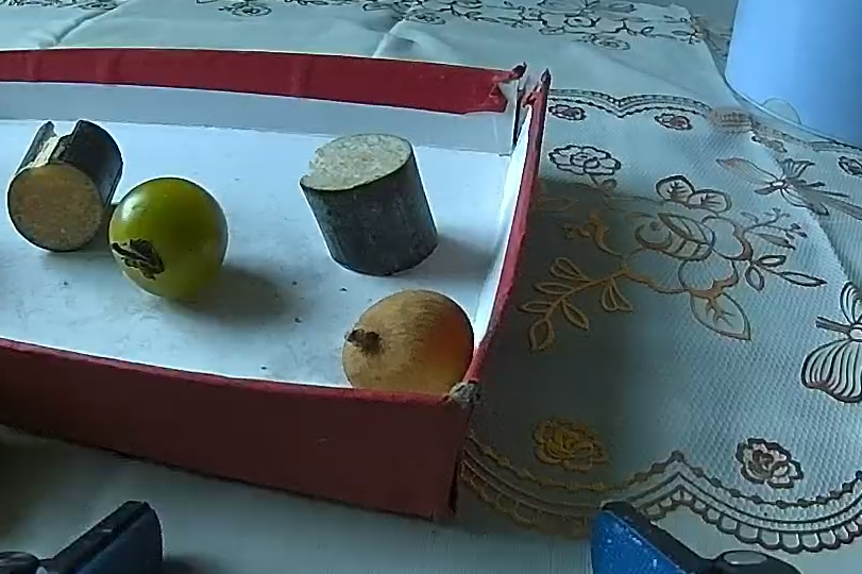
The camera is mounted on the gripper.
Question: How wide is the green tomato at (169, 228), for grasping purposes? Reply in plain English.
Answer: Around 3.4 centimeters across.

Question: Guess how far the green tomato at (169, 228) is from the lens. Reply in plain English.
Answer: About 21.0 centimeters from the camera.

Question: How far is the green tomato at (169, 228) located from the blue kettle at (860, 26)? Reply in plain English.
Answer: Just about 35.1 centimeters.

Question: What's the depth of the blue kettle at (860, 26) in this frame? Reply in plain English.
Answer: It's about 33.3 centimeters away.

